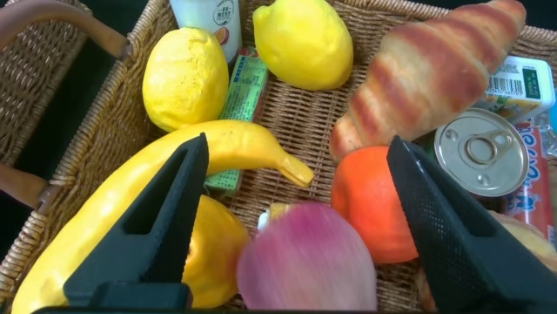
Operator: How much more distant from the viewpoint is the spot at (358, 263) than the spot at (482, 228)?
[A] 4.9 cm
[B] 2.3 cm
Robot: [A]
Operator: What's the distance between the spot at (251, 138) and the spot at (13, 255)?
[A] 8.7 cm
[B] 39.9 cm
[C] 24.0 cm
[D] 14.5 cm
Robot: [D]
Operator: Checking: how far is the spot at (465, 272) from my camera right now?
[A] 2.0 cm
[B] 4.0 cm
[C] 1.0 cm
[D] 7.9 cm
Robot: [D]
Operator: Depth to the spot at (123, 270), please.
[A] 7.2 cm
[B] 3.5 cm
Robot: [A]
Operator: Let me know the depth of the spot at (473, 217).
[A] 9.1 cm
[B] 33.6 cm
[C] 17.5 cm
Robot: [A]
Operator: How far does the spot at (13, 255) lie from the point of view of this shot?
[A] 10.6 cm
[B] 29.5 cm
[C] 14.9 cm
[D] 21.0 cm
Robot: [C]
Operator: Tell me how far it is between the spot at (358, 263) and the spot at (482, 228).
[A] 6.2 cm
[B] 3.1 cm
Robot: [A]
